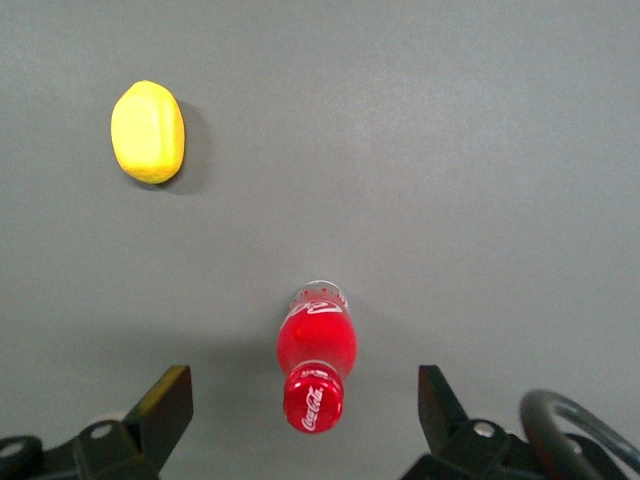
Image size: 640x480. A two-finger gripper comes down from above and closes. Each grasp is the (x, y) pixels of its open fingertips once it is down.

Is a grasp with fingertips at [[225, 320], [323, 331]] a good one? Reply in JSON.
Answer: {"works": false, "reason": "slips"}

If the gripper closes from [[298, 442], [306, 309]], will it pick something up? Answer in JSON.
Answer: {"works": true}

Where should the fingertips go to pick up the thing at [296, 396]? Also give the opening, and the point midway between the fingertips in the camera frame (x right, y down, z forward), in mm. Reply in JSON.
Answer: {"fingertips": [[265, 376], [362, 379]], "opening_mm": 49, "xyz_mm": [-5, 69, 192]}

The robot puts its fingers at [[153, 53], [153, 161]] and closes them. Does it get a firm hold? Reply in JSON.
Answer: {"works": false, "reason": "finger_hits_object"}

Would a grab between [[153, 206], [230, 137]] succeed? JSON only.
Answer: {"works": false, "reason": "slips"}

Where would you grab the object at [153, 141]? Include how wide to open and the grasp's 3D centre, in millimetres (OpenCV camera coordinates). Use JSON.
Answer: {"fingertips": [[109, 140], [204, 135]], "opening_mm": 81, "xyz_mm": [-142, -87, 326]}

